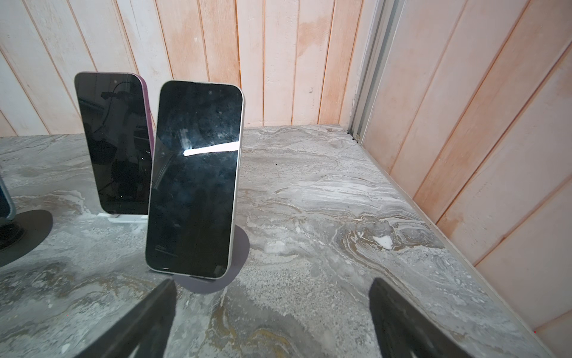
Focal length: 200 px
[request] Should the camera pan right to bring the purple phone to the centre of the shot?
[A] no [B] yes
[reply] [A] no
[request] If the gripper moves right in the camera's view, relative to the purple phone is it heading away from it or toward it?
[A] away from it [B] toward it
[reply] [A] away from it
